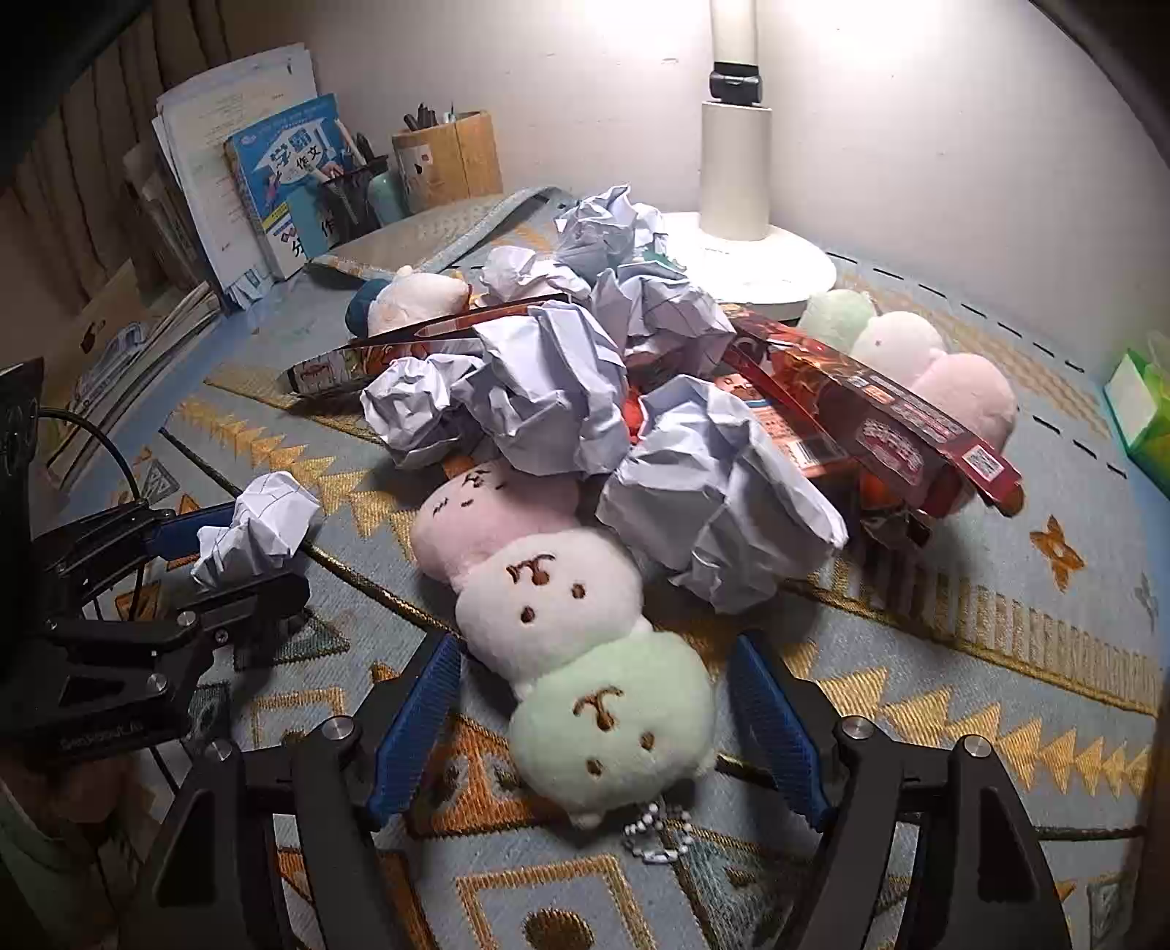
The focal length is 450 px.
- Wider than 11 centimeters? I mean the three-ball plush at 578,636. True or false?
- False.
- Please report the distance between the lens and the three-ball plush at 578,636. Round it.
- ~10 centimeters.
